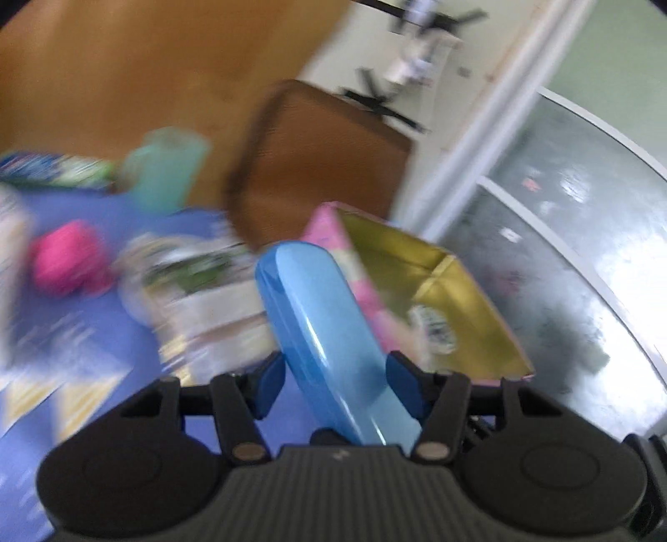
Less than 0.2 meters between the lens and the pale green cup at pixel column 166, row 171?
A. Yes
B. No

B

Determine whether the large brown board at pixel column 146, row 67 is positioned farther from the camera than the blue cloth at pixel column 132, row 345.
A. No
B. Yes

B

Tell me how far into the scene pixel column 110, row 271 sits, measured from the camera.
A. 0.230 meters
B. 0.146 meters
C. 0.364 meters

A

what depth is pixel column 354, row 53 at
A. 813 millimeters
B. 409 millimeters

B

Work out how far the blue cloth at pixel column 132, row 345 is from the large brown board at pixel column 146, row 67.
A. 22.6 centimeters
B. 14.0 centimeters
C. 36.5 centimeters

C

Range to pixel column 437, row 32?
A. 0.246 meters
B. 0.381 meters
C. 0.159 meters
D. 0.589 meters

B

